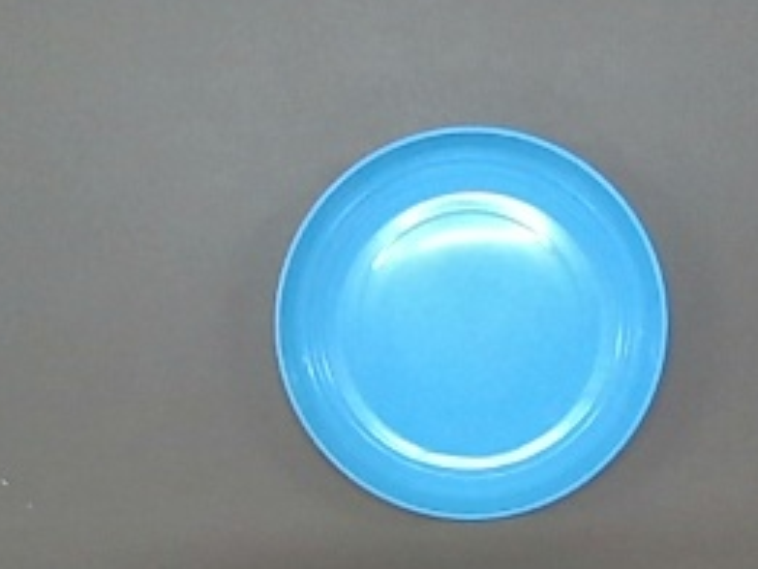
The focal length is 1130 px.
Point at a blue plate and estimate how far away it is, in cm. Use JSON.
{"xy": [471, 312], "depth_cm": 58.3}
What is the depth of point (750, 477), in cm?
59.8
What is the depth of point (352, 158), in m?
0.583
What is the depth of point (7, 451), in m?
0.599
